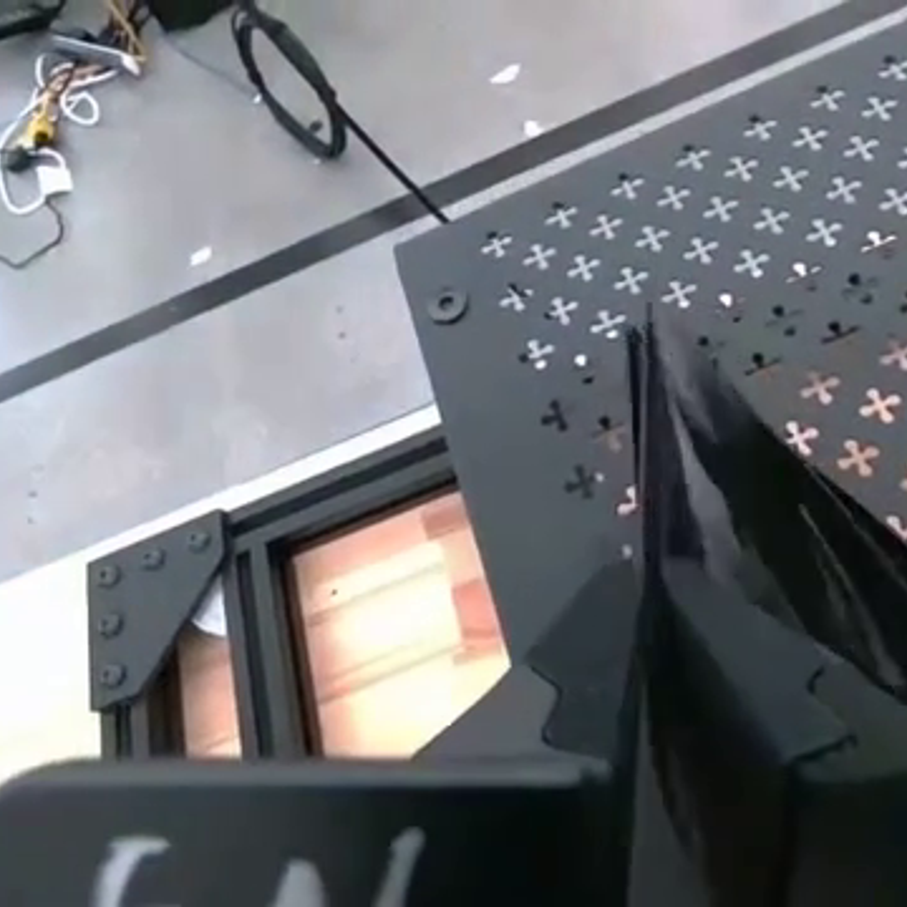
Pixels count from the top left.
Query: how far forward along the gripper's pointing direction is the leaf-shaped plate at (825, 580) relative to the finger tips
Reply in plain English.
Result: The leaf-shaped plate at (825, 580): 1.3 cm.
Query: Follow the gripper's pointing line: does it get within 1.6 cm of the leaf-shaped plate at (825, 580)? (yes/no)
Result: no
